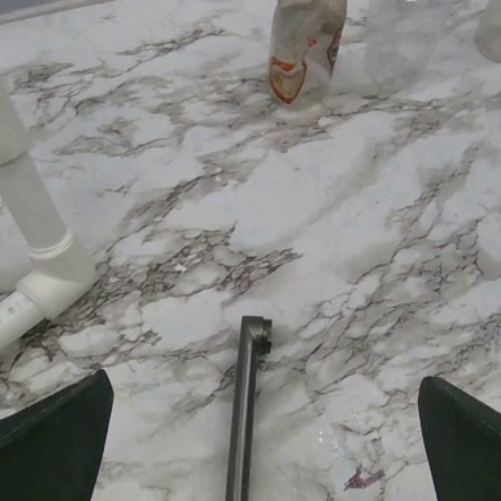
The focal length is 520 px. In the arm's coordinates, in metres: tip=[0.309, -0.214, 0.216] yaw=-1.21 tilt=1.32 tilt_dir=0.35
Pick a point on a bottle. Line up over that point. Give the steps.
Bottle: pixel (307, 25)
Spot straight below the gripper: (255, 486)
Gap right in the picture ≈ 0.029 m
Gap up in the picture ≈ 0.330 m
Picture right, in the arm's axes = (cos(yaw), sin(yaw)) = (cos(-1.21), sin(-1.21)) = (0.353, -0.936)
Picture up, in the arm's axes = (-sin(yaw), cos(yaw)) = (0.936, 0.353)
Move = gap right × picture right + gap up × picture up = 0.029 × (0.353, -0.936) + 0.330 × (0.936, 0.353) = (0.319, 0.089) m
Goal = tip + move = (0.309, -0.214) + (0.319, 0.089) = (0.628, -0.125) m
Distance to move = √(0.319² + 0.089²) = 0.331 m
Lined up before moving (within 0.02 m)? 0.331 ≥ 0.02, so no
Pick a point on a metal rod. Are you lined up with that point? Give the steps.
Metal rod: pixel (255, 330)
Spot straight below the gripper: (255, 486)
Gap right in the picture ≈ -0.003 m
Gap up in the picture ≈ 0.096 m
Picture right, in the arm's axes = (cos(yaw), sin(yaw)) = (cos(-1.21), sin(-1.21)) = (0.353, -0.936)
Picture up, in the arm's axes = (-sin(yaw), cos(yaw)) = (0.936, 0.353)
Move = gap right × picture right + gap up × picture up = -0.003 × (0.353, -0.936) + 0.096 × (0.936, 0.353) = (0.089, 0.037) m
Goal = tip + move = (0.309, -0.214) + (0.089, 0.037) = (0.398, -0.177) m
Distance to move = √(0.089² + 0.037²) = 0.096 m
Lined up (within 0.02 m)? 0.096 ≥ 0.02, so no
